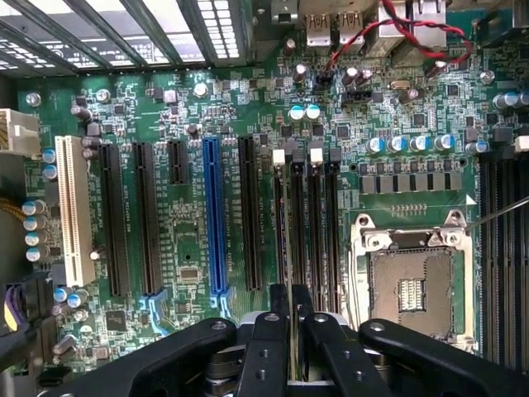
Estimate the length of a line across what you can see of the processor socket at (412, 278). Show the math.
Physical span ≈ 7.8 cm
Opposite edges: (348, 277), (473, 280)
Apparent span = sqrt((473 - 348)^2 + (280 - 277)^2) = 125 px
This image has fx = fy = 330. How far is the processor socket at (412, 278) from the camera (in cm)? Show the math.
Distance from the camera = focal length * physical span / apparent span = 330 * 7.8 / 125 = 20.6 cm
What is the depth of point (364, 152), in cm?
19.5
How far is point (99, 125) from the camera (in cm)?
19.4
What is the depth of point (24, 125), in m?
0.180
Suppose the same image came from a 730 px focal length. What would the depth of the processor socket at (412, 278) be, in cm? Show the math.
Distance from the camera = focal length * physical span / apparent span = 730 * 7.8 / 125 = 45.6 cm
